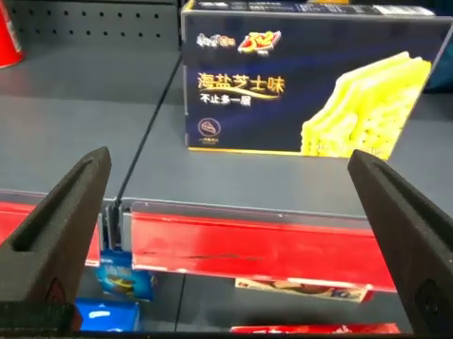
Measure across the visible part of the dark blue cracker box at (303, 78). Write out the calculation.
True size ≈ 16.3 cm
Edge pixels: (184, 75), (424, 83)
Size in pixels = √((424 - 184)² + (83 - 75)²) = 240 px
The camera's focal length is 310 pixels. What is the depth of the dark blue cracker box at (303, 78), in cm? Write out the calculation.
Distance from the camera = focal length · true size / size in pixels = 310 · 16.3 / 240 = 21.1 cm
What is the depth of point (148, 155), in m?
0.26
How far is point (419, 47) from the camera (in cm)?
19.5
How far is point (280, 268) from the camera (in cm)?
21.1
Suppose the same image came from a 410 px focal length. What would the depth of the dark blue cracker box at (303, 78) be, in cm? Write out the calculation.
Distance from the camera = focal length · true size / size in pixels = 410 · 16.3 / 240 = 27.8 cm
